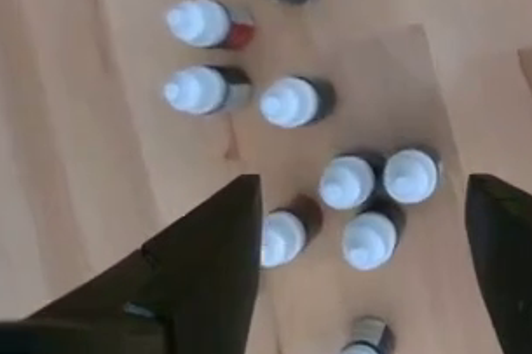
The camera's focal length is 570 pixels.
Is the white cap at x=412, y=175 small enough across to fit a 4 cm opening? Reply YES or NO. YES.
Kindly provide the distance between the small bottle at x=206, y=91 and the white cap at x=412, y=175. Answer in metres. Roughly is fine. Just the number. 0.08
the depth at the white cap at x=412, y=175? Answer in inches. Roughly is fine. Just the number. 7
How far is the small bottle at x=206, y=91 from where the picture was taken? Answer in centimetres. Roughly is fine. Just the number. 20
